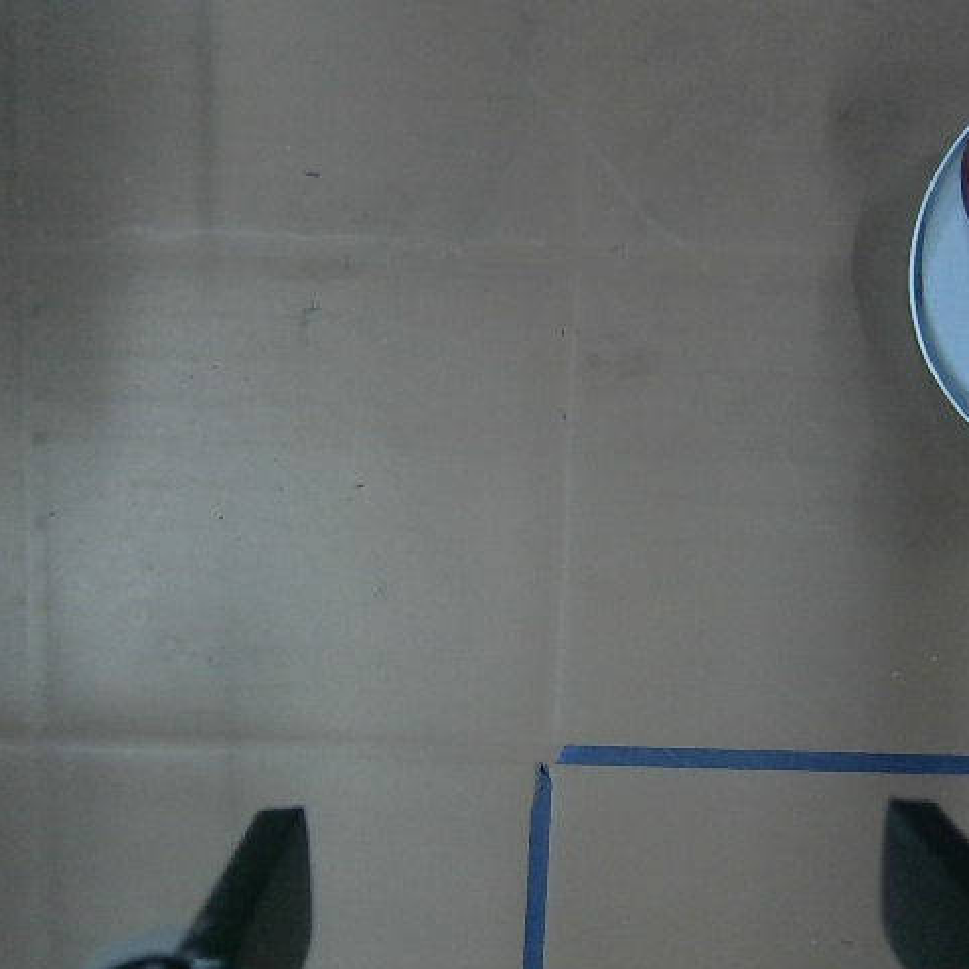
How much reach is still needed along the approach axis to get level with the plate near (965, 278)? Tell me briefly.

Around 276 mm forward.

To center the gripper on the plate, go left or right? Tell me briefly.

The plate? right.

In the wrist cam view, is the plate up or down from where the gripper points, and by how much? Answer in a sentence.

That's 127 mm up, gripper frame.

